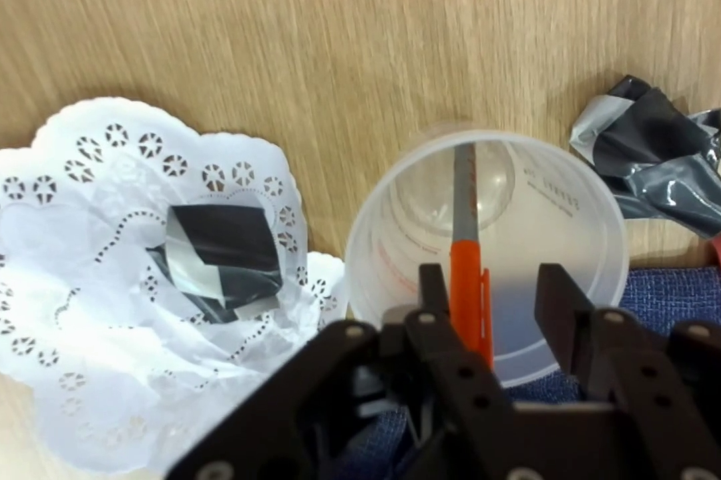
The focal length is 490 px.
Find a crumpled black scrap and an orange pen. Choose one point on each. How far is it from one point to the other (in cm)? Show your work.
Crumpled black scrap: pixel (655, 140), depth ≈ 22.9 cm
Orange pen: pixel (465, 281), depth ≈ 17.9 cm
Difference across the image ≈ 11.4 cm
Depth difference = 22.9 - 17.9 = 5.0 cm
Distance = sqrt(difference across the image^2 + depth difference^2) = sqrt(11.4^2 + 5.0^2) = 12.4 cm
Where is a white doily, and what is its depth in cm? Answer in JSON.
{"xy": [55, 247], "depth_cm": 26.0}
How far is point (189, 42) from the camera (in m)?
0.232
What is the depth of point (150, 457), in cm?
29.1
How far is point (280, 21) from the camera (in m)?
0.228
